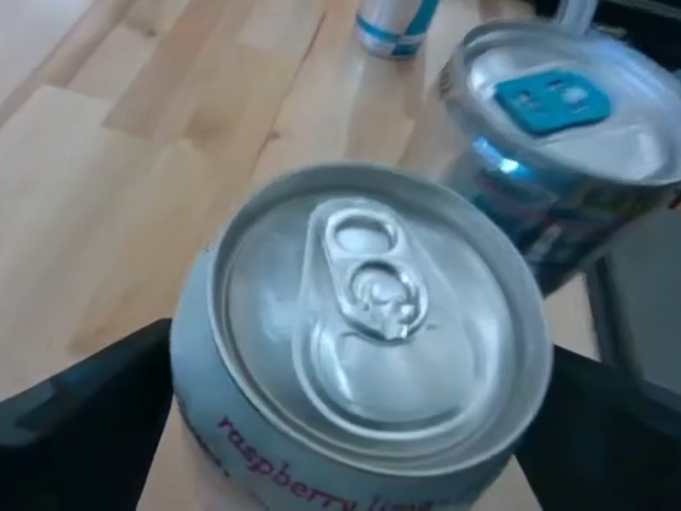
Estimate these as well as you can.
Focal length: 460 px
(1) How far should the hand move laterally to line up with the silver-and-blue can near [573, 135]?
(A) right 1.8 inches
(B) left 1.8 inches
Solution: (A) right 1.8 inches
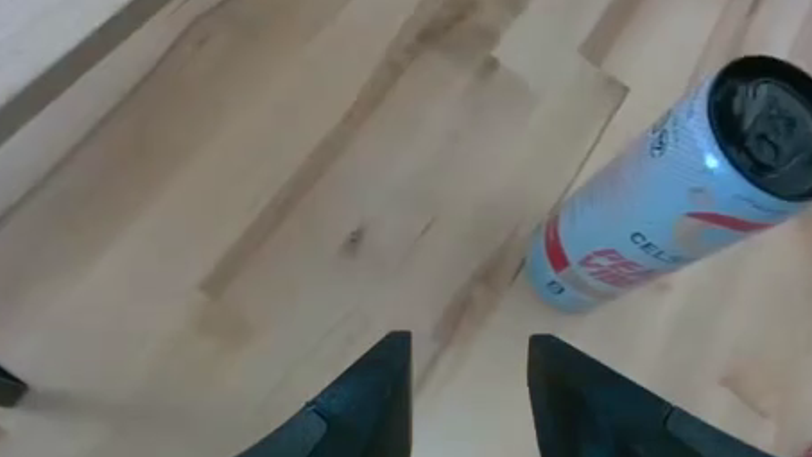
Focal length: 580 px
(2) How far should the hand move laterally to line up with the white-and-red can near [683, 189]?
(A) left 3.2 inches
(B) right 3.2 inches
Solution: (B) right 3.2 inches
